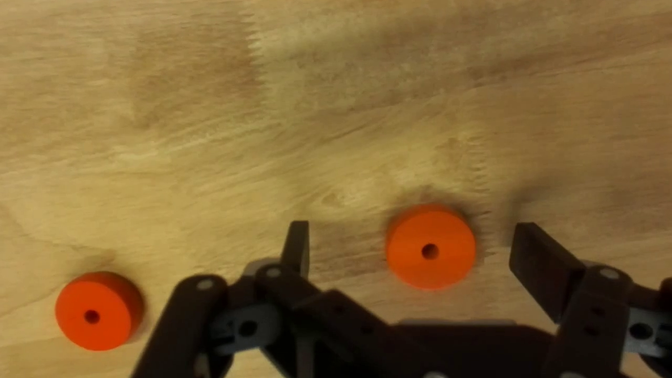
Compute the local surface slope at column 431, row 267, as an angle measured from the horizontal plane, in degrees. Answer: 4 deg
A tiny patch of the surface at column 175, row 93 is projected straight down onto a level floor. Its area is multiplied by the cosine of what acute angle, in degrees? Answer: 0 deg
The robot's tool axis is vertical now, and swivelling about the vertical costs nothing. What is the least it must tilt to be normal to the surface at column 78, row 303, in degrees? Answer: 1 deg
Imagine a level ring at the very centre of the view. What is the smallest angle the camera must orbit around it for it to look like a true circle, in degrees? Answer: 13 deg
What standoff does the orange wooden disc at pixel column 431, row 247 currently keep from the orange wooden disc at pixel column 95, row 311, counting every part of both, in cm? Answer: 12 cm
